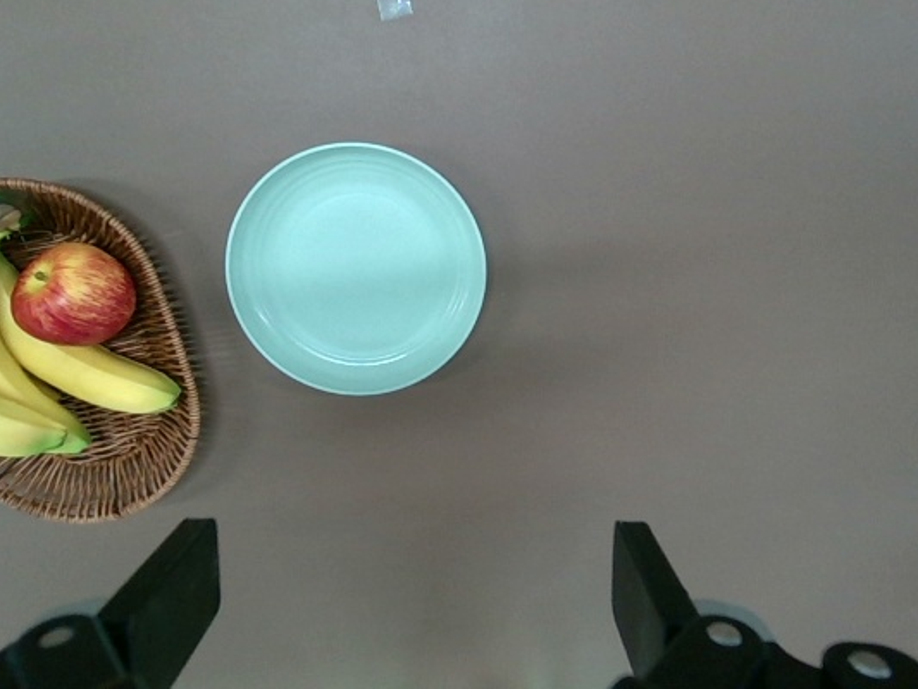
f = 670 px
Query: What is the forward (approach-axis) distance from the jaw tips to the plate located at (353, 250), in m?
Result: 0.370
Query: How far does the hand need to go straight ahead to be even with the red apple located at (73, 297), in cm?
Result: 29.6
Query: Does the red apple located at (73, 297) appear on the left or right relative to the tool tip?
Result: left
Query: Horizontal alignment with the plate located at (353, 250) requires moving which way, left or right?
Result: left
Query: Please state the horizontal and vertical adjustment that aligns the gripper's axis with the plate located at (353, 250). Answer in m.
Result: 0.074 to the left, then 0.056 up
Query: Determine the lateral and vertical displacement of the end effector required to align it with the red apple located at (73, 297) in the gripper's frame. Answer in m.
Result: 0.257 to the left, then 0.027 up
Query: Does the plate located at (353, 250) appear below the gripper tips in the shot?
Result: no
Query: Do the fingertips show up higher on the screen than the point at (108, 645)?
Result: yes
